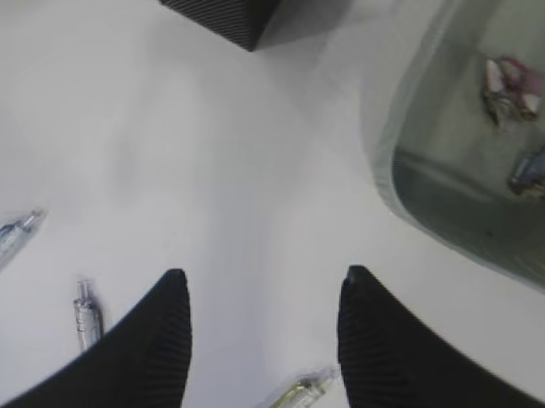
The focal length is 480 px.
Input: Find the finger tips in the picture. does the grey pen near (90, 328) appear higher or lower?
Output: Lower
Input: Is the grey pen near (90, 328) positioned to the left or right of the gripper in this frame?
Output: Left
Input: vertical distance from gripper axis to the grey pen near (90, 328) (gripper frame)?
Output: 14.0 centimetres down
